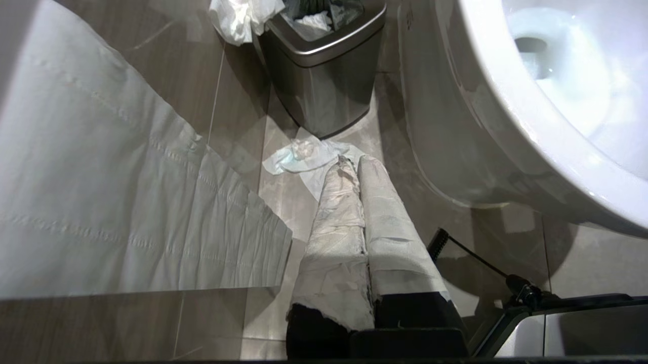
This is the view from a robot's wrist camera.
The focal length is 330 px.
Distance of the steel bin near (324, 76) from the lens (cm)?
54.6 centimetres
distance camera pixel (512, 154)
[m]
0.337 metres
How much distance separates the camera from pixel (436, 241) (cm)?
67.5 centimetres
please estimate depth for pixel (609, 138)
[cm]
44.0 centimetres
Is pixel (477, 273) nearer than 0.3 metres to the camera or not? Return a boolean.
false
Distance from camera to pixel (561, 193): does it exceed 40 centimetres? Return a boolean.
false
